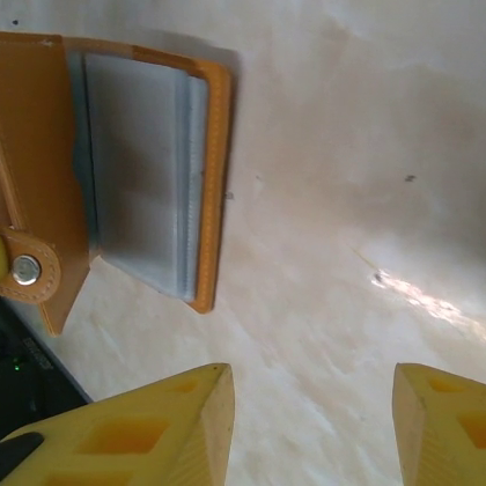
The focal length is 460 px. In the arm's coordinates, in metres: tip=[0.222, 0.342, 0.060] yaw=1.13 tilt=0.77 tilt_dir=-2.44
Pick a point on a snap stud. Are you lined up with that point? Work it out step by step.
Snap stud: pixel (24, 270)
Where the gripper would land if lowered vertically: (426, 316)
Error right in the picture ≈ -0.108 m
Error up in the picture ≈ 0.009 m
Picture right, in the arm's axes = (cos(yaw), sin(yaw)) = (cos(1.13), sin(1.13)) = (0.427, 0.904)
Picture up, in the arm's axes = (-sin(yaw), cos(yaw)) = (-0.904, 0.427)
Move = error right × picture right + error up × picture up = -0.108 × (0.427, 0.904) + 0.009 × (-0.904, 0.427) = (-0.054, -0.094) m
Target = tip + move = (0.222, 0.342) + (-0.054, -0.094) = (0.168, 0.248) m
Distance to move = √((-0.054)² + (-0.094)²) = 0.108 m
Lined up (within 0.02 m)? 0.108 ≥ 0.02, so no
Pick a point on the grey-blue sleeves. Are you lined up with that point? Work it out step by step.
Grey-blue sleeves: pixel (144, 174)
Where the gripper would land if lowered vertically: (426, 316)
Error right in the picture ≈ -0.112 m
Error up in the picture ≈ 0.037 m
Picture right, in the arm's axes = (cos(yaw), sin(yaw)) = (cos(1.13), sin(1.13)) = (0.427, 0.904)
Picture up, in the arm's axes = (-sin(yaw), cos(yaw)) = (-0.904, 0.427)
Move = error right × picture right + error up × picture up = -0.112 × (0.427, 0.904) + 0.037 × (-0.904, 0.427) = (-0.081, -0.085) m
Target = tip + move = (0.222, 0.342) + (-0.081, -0.085) = (0.141, 0.257) m
Distance to move = √((-0.081)² + (-0.085)²) = 0.117 m
Lined up (within 0.02 m)? 0.117 ≥ 0.02, so no
